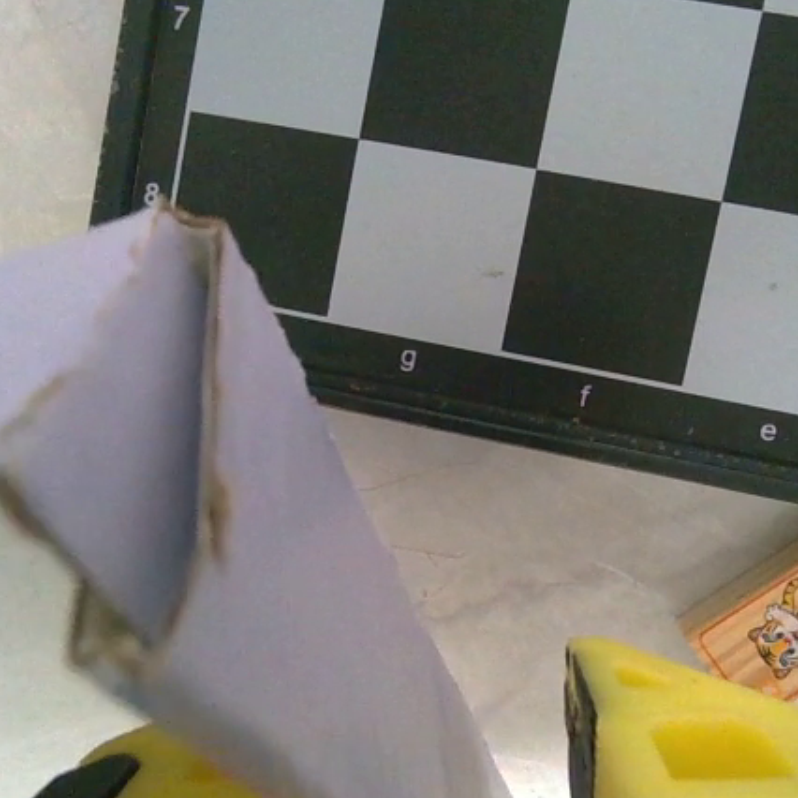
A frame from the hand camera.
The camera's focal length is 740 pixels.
If you kept only the pixel columns with index above width / 2, would the part of the checkerboard at [660, 197] still be visible? yes
The checkerboard at [660, 197] would end up on which side, right or left, if the picture were turned through 180°? left
